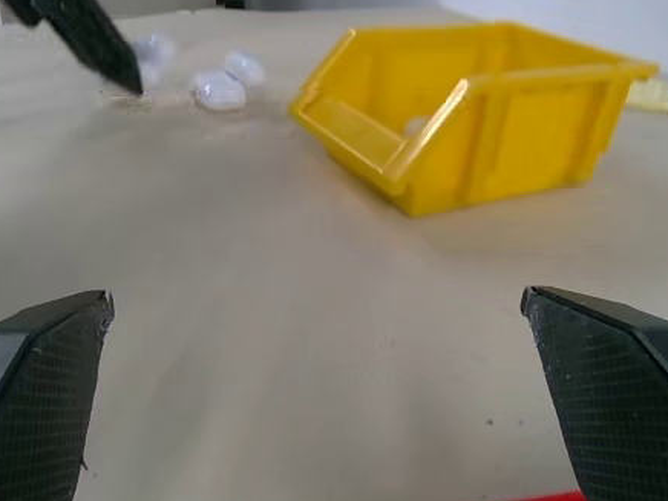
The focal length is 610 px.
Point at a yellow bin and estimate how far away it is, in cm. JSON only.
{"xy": [454, 117], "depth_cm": 31.2}
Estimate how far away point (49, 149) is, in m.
0.414
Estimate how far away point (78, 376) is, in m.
0.087
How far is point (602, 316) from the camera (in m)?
0.082
